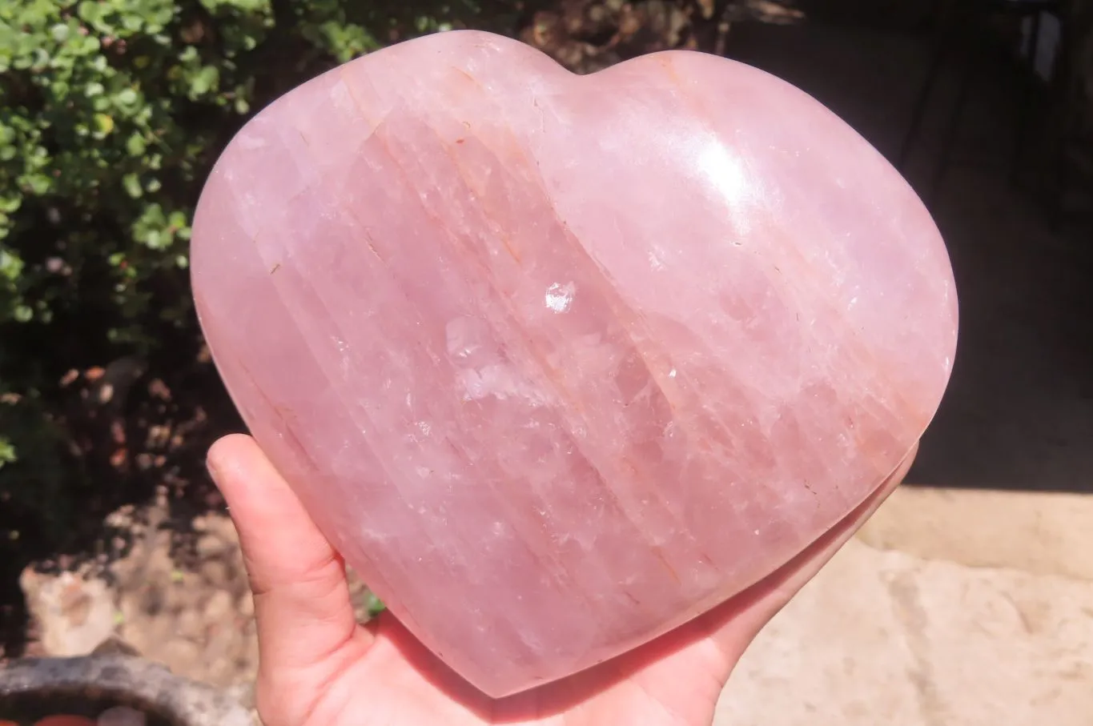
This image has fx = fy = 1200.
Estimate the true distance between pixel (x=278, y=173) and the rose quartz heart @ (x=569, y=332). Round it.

8 centimeters.

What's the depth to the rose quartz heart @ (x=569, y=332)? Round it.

27 centimeters.

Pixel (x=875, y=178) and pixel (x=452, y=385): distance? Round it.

11 centimeters.

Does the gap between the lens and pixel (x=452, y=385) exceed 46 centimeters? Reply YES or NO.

NO.

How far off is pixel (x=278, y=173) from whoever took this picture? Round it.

28 centimeters.

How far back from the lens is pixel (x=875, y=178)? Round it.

28 centimeters.

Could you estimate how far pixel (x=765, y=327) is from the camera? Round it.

27 centimeters.

